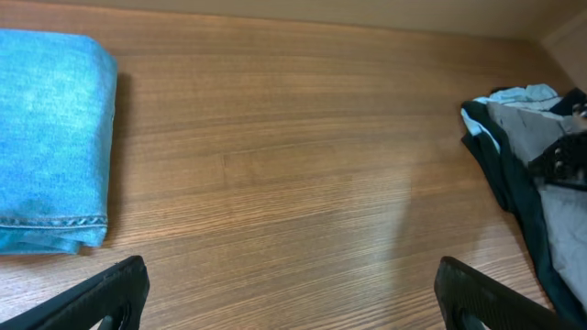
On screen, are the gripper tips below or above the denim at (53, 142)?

Below

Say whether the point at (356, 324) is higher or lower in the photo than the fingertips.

Lower

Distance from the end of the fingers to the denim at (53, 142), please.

Approximately 32.2 centimeters

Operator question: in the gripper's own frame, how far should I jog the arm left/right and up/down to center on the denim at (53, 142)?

Left by 24.4 centimeters; down by 3.8 centimeters

